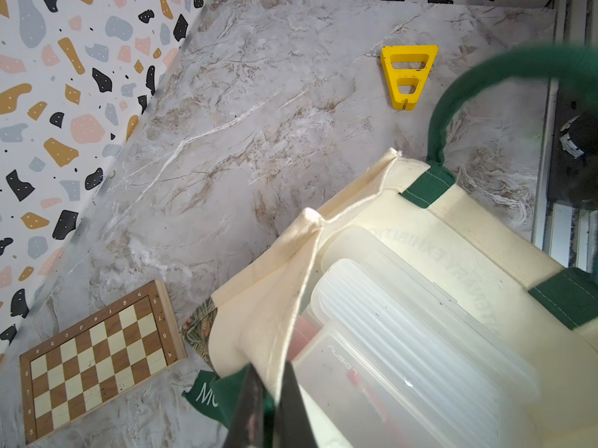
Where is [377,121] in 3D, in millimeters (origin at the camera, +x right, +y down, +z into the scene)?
(135, -168, 468)

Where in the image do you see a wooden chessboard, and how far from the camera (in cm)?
(98, 360), 32.8 cm

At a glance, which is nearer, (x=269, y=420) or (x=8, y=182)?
(x=269, y=420)

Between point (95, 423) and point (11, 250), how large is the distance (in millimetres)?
295

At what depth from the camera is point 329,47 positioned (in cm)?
53.8

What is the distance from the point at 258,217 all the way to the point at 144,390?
296 mm

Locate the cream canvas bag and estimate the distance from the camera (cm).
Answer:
[444,217], 26.4 cm

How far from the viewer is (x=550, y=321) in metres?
0.240

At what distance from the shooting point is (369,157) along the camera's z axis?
445 mm

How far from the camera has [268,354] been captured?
8.4 centimetres

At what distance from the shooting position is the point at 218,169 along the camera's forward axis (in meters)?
0.461

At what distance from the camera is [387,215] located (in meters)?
0.264

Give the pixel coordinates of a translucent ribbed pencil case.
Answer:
[405, 341]

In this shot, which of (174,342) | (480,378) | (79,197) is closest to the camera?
(480,378)

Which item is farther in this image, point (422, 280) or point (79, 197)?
point (79, 197)

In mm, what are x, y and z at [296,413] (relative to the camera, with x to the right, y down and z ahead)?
(-1, 50, 70)

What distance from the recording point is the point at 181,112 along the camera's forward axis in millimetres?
516

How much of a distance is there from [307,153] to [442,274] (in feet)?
0.930

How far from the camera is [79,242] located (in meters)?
0.428

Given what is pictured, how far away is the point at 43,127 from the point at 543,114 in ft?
2.641
